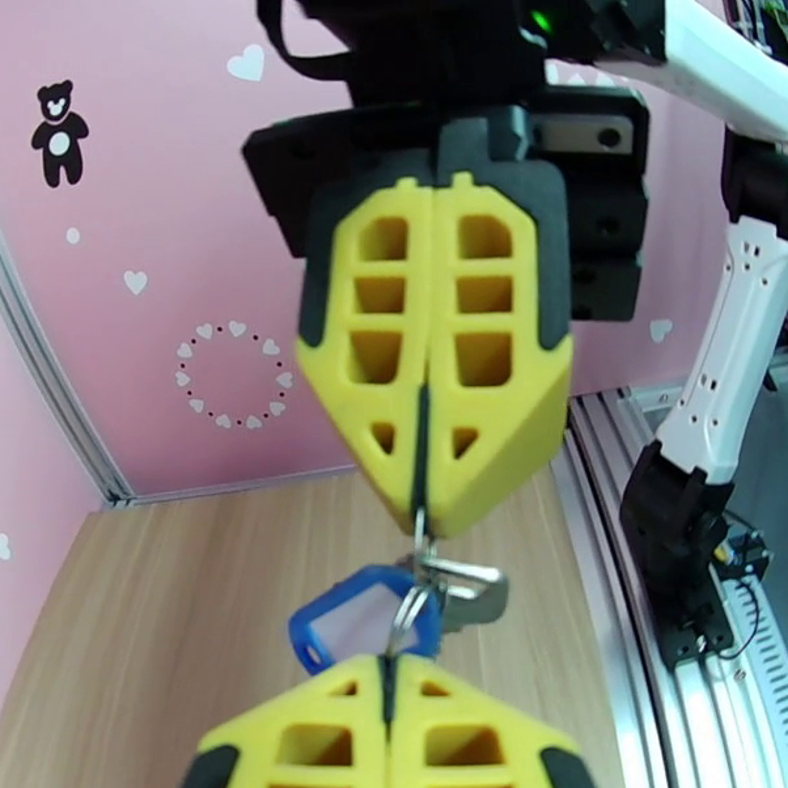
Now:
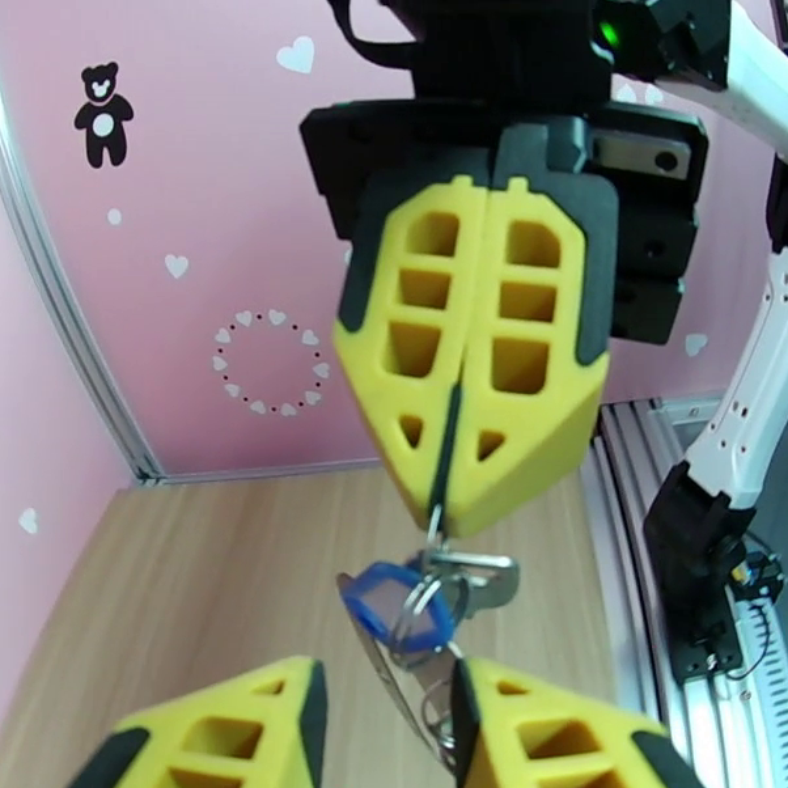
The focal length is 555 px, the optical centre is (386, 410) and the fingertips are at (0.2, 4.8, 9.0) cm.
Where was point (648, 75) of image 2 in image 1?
[585, 57]
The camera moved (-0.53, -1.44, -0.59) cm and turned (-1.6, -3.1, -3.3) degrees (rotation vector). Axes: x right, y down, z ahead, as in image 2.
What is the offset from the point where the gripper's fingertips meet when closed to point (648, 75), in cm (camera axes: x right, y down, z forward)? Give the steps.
Match in image 1: (585, 57)
Lens distortion: too large to triangulate
Depth by eye ≈ 16.4 cm
Right of the camera ≈ 10.3 cm
Down from the camera ≈ -13.1 cm
From the fingertips = (right, down, depth) - fingertips = (10.3, -13.1, 16.4) - (0.2, 4.8, 9.0) = (10.1, -17.9, 7.4) cm
Would the fingertips close on that exact spot? no
